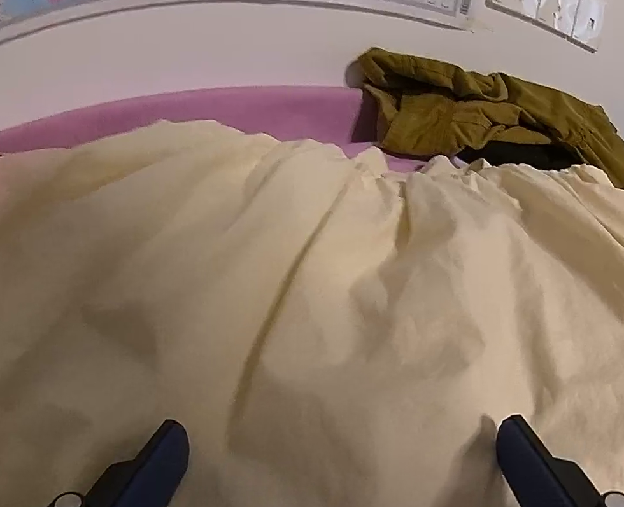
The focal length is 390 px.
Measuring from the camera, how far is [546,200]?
8.27 inches

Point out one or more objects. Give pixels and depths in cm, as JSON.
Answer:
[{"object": "olive-brown jacket", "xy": [491, 114], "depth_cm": 33.1}, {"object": "large pale-yellow garment", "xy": [312, 334], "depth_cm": 13.1}]

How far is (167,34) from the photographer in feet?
1.022

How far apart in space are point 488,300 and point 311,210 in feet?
0.284

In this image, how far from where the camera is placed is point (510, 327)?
0.459ft

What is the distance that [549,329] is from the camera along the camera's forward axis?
13.8cm

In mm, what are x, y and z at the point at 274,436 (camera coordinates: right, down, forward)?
(-12, 56, 112)

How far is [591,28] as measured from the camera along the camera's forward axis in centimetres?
41.5

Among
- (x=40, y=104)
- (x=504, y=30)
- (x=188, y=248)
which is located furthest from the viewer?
(x=504, y=30)

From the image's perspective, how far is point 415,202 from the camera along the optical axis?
20.3cm

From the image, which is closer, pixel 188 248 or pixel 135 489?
pixel 135 489

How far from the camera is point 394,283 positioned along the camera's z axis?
153 millimetres

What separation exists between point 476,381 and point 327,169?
0.129m

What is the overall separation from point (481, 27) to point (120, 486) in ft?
1.732

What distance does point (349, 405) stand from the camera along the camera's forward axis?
116 mm

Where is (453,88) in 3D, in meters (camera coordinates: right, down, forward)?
(0.139, -0.173, 0.357)

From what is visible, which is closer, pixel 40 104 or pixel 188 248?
pixel 188 248

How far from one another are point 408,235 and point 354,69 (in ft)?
0.938
